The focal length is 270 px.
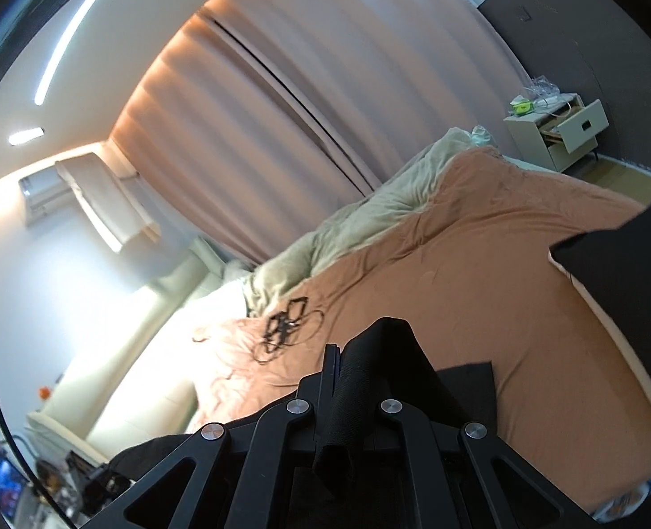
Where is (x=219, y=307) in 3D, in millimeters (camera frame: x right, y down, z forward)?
(-608, 237, 1490)

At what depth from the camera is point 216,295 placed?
1.563 metres

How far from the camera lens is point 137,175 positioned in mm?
1880

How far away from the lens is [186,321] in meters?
1.521

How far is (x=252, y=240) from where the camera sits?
1973mm

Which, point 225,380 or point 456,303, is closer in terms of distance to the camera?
point 456,303

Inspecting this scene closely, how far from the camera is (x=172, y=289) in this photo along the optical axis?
161.2 centimetres

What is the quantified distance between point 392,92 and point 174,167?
1.580 metres

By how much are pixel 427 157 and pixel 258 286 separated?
3.527ft

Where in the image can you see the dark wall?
(581, 42)

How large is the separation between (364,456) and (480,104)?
72.67 inches

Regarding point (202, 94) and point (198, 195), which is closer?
point (202, 94)

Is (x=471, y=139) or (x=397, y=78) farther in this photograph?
(x=397, y=78)

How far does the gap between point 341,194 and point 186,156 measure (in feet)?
3.806

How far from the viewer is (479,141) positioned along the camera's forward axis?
929mm

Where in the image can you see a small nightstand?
[560, 131]

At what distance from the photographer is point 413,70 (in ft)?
4.207

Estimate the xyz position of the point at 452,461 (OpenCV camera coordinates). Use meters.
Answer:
(0.036, 0.056, 0.058)

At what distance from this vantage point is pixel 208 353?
1.245 meters
